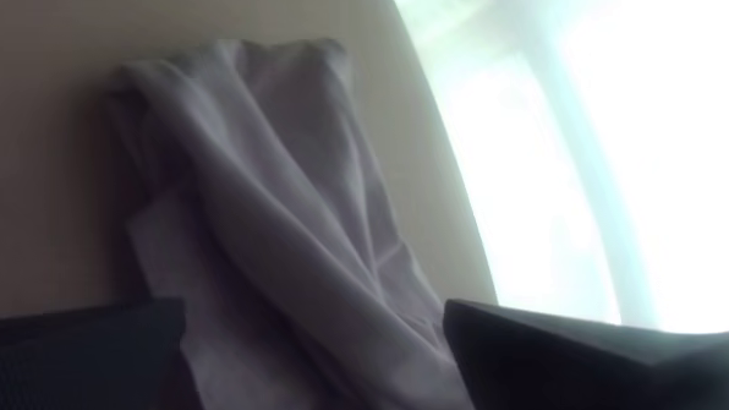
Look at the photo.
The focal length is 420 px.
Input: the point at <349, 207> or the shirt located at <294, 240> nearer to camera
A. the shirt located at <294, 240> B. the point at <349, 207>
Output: A. the shirt located at <294, 240>
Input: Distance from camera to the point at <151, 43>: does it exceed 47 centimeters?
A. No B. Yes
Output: A. No
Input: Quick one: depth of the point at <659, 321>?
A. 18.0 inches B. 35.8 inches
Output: A. 18.0 inches
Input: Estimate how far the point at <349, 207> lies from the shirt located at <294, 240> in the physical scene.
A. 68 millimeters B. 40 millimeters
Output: A. 68 millimeters
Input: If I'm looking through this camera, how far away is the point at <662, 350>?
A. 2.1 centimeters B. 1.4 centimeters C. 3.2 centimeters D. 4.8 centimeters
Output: D. 4.8 centimeters
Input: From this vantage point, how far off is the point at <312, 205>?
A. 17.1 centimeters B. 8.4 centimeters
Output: A. 17.1 centimeters
